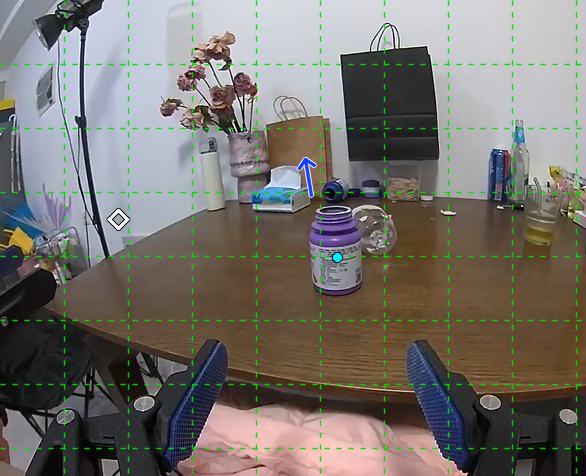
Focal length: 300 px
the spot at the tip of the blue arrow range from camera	36.1 in
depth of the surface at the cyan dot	13.4 in
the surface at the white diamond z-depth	56.4 in
